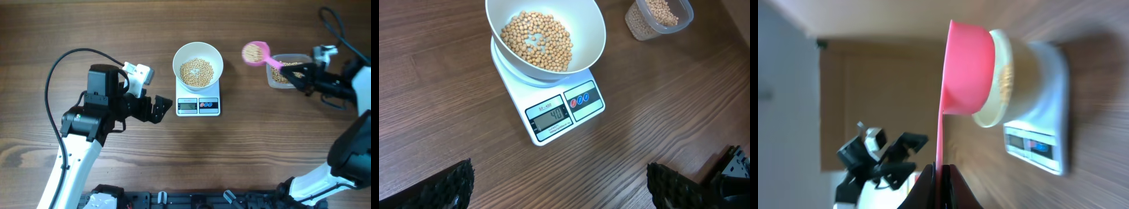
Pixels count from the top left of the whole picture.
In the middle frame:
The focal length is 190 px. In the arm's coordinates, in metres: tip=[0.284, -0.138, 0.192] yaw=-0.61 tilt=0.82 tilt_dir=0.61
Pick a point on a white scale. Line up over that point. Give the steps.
White scale: at (559, 113)
Spot straight below the gripper: (516, 165)
Offset right in the picture ≈ 0.060 m
Offset up in the picture ≈ 0.081 m
Picture right, in the arm's axes = (cos(yaw), sin(yaw)) = (cos(-0.61), sin(-0.61)) = (0.820, -0.573)
Picture up, in the arm's axes = (-sin(yaw), cos(yaw)) = (0.573, 0.820)
Move = offset right × picture right + offset up × picture up = 0.060 × (0.820, -0.573) + 0.081 × (0.573, 0.820) = (0.096, 0.032) m
Target = tip + move = (0.284, -0.138) + (0.096, 0.032) = (0.380, -0.106) m
Distance to move = √(0.096² + 0.032²) = 0.101 m
Already lined up (within 0.02 m)? 0.101 ≥ 0.02, so no
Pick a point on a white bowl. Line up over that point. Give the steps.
White bowl: at (547, 35)
Spot straight below the gripper: (516, 165)
Offset right in the picture ≈ 0.027 m
Offset up in the picture ≈ 0.203 m
Picture right, in the arm's axes = (cos(yaw), sin(yaw)) = (cos(-0.61), sin(-0.61)) = (0.820, -0.573)
Picture up, in the arm's axes = (-sin(yaw), cos(yaw)) = (0.573, 0.820)
Move = offset right × picture right + offset up × picture up = 0.027 × (0.820, -0.573) + 0.203 × (0.573, 0.820) = (0.138, 0.151) m
Target = tip + move = (0.284, -0.138) + (0.138, 0.151) = (0.422, 0.013) m
Distance to move = √(0.138² + 0.151²) = 0.205 m
Already lined up (within 0.02 m)? 0.205 ≥ 0.02, so no
